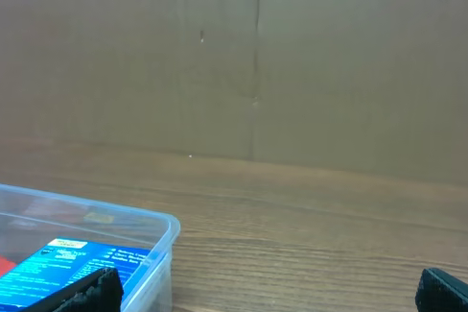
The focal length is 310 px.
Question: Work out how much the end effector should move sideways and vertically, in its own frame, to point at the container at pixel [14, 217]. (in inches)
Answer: Left: 10.3 in and down: 4.2 in.

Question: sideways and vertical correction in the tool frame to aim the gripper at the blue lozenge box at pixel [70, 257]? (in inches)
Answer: Left: 6.6 in and down: 4.2 in.

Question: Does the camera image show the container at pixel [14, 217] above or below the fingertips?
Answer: Above.

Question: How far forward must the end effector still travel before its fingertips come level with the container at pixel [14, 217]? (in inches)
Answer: Roughly 7.8 in.

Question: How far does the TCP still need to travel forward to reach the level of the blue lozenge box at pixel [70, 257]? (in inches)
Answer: Roughly 5.4 in.

